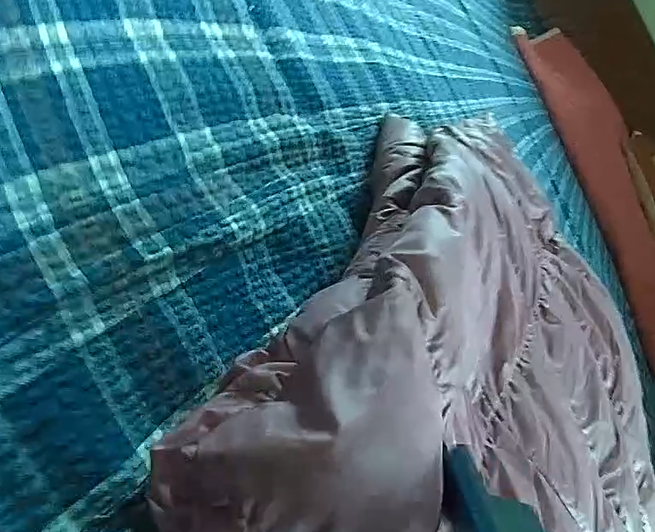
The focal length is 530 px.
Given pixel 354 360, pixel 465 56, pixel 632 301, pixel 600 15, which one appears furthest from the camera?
pixel 600 15

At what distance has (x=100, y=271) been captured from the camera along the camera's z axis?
0.11 m

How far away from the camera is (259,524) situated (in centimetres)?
8.3

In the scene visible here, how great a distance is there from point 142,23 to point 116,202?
0.215 feet

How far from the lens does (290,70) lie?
20.2 centimetres

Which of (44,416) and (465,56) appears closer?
(44,416)

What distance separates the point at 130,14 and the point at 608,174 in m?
1.23

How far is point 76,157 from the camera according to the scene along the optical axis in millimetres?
111

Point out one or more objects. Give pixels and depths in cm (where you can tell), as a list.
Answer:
- shiny pink quilted jacket (511, 307)
- salmon pillow (596, 162): 110.8 cm

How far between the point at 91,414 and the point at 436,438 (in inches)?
2.83

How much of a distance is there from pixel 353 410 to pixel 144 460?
0.05 metres

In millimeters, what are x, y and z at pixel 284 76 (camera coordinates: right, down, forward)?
(-17, -75, 196)

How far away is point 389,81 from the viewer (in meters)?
0.29

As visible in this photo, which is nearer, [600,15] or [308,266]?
[308,266]

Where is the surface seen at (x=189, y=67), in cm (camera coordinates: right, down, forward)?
(-4.3, -6.4, 15.3)

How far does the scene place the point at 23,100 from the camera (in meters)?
0.10

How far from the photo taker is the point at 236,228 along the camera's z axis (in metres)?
0.15

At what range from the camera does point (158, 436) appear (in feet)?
0.34
